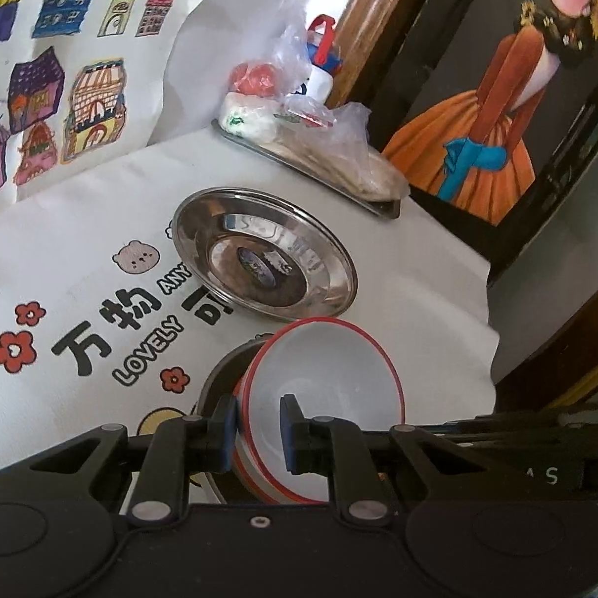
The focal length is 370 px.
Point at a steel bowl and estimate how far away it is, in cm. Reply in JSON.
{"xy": [260, 252], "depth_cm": 33.6}
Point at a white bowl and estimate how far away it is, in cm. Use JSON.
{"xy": [337, 370], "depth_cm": 19.4}
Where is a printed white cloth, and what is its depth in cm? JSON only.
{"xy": [76, 283], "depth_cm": 24.9}
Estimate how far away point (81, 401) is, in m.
0.197
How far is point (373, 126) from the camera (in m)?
0.814
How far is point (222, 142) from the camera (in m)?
0.484
